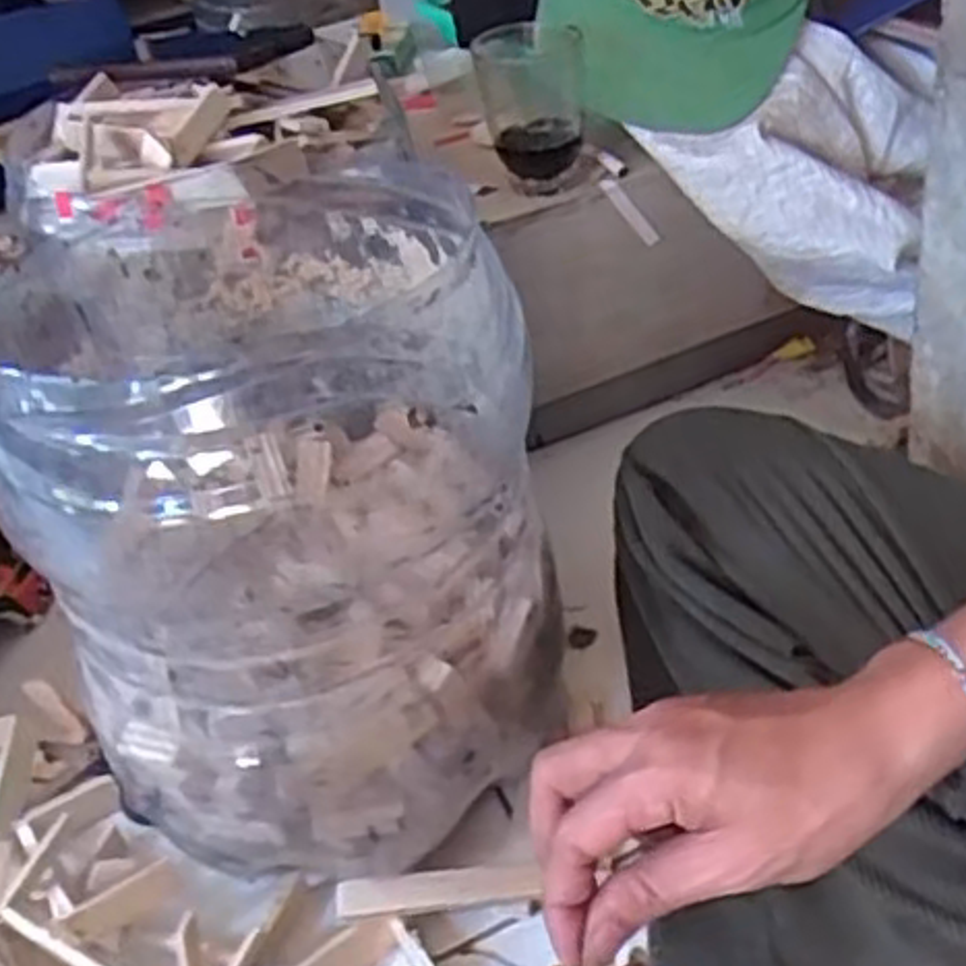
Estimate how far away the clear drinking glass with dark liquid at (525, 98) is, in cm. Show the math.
Opposite edges: (515, 23), (555, 191)
True span ≈ 11.5 cm
Span in the image = √((555 − 515)² + (191 − 23)²) = 173 px
Focal length ≈ 1160 px
Distance = focal length × true span / span in the image = 1160 × 11.5 / 173 = 77.1 cm
